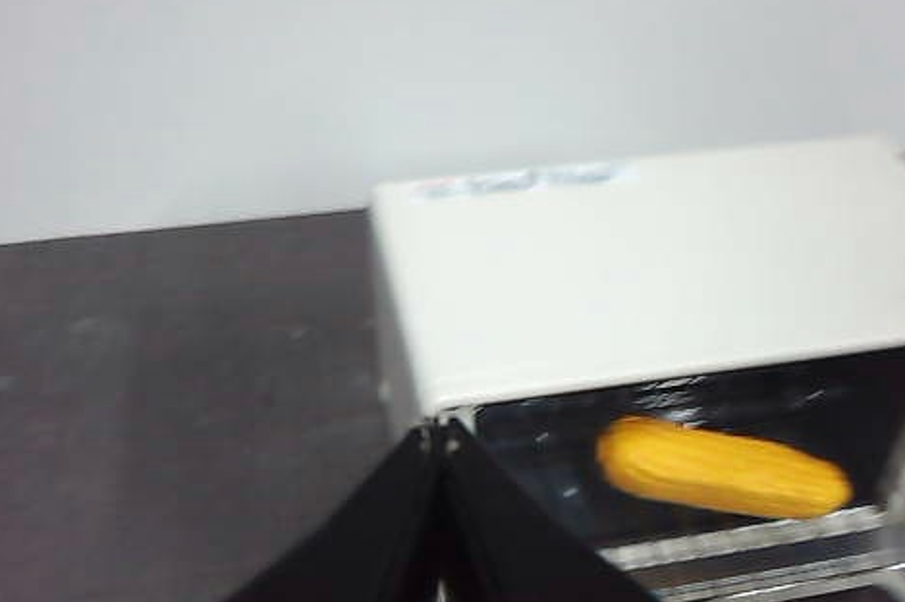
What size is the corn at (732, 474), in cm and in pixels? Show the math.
Physical span: about 14.4 cm
Edges: (597, 448), (851, 497)
Apparent span = sqrt((851 - 597)^2 + (497 - 448)^2) = 259 px
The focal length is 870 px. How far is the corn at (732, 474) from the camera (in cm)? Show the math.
Depth = focal length * physical span / apparent span = 870 * 14.4 / 259 = 48.4 cm
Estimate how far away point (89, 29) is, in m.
0.762
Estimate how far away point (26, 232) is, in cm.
85.8
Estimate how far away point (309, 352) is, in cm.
72.8
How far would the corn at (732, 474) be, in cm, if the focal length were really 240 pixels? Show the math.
Depth = focal length * physical span / apparent span = 240 * 14.4 / 259 = 13.3 cm
